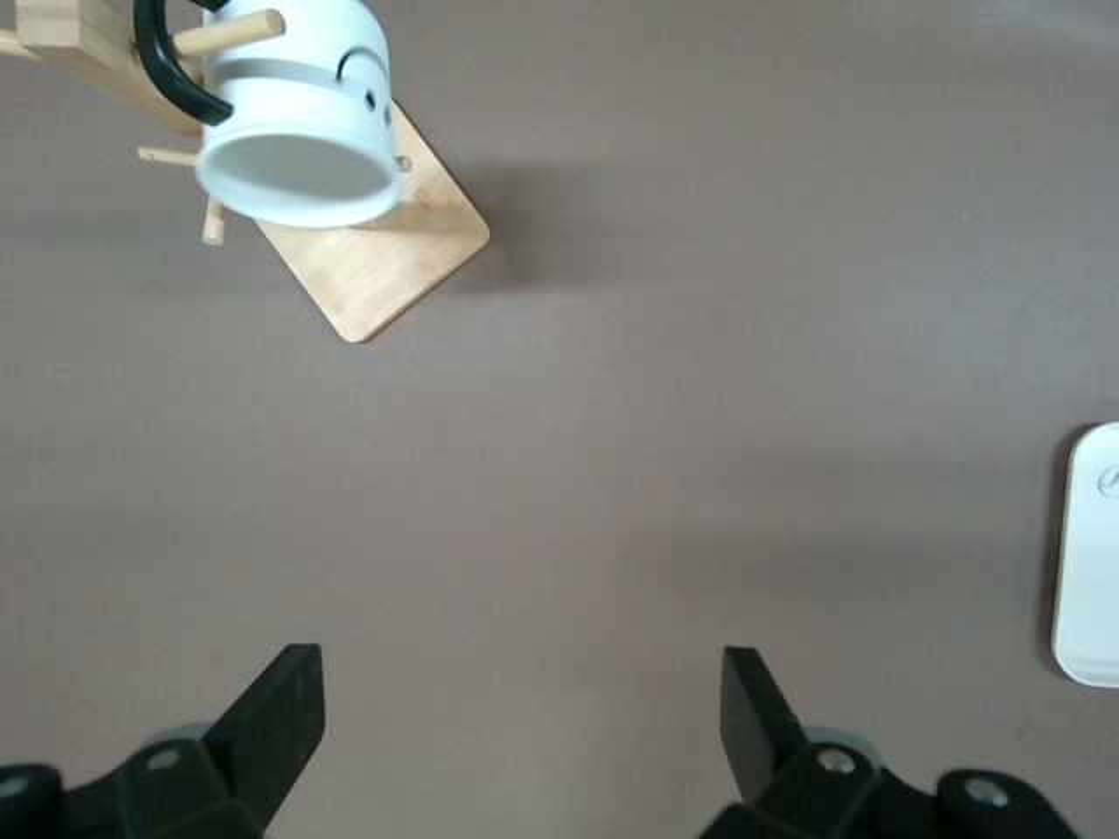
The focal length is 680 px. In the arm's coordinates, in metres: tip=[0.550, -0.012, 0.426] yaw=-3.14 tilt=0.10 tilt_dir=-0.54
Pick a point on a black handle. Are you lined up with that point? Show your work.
Black handle: at (168, 77)
Where the gripper would land: (595, 478)
Offset right in the picture ≈ -0.159 m
Offset up in the picture ≈ 0.204 m
Picture right, in the arm's axes = (cos(yaw), sin(yaw)) = (cos(-3.14), sin(-3.14)) = (-1.000, -0.002)
Picture up, in the arm's axes = (-sin(yaw), cos(yaw)) = (0.002, -1.000)
Move = offset right * picture right + offset up * picture up = -0.159 * (-1.000, -0.002) + 0.204 * (0.002, -1.000) = (0.159, -0.204) m
New position = tip + move = (0.550, -0.012) + (0.159, -0.204) = (0.709, -0.216) m
Length of the move = sqrt(0.159^2 + (-0.204)^2) = 0.259 m
Lined up (within 0.02 m)? 0.259 >= 0.02, so no
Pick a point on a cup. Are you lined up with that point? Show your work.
Cup: at (292, 109)
Where the gripper would land: (595, 478)
Offset right in the picture ≈ -0.117 m
Offset up in the picture ≈ 0.198 m
Picture right, in the arm's axes = (cos(yaw), sin(yaw)) = (cos(-3.14), sin(-3.14)) = (-1.000, -0.002)
Picture up, in the arm's axes = (-sin(yaw), cos(yaw)) = (0.002, -1.000)
Move = offset right * picture right + offset up * picture up = -0.117 * (-1.000, -0.002) + 0.198 * (0.002, -1.000) = (0.117, -0.198) m
New position = tip + move = (0.550, -0.012) + (0.117, -0.198) = (0.667, -0.210) m
Length of the move = sqrt(0.117^2 + (-0.198)^2) = 0.230 m
Lined up (within 0.02 m)? 0.230 >= 0.02, so no
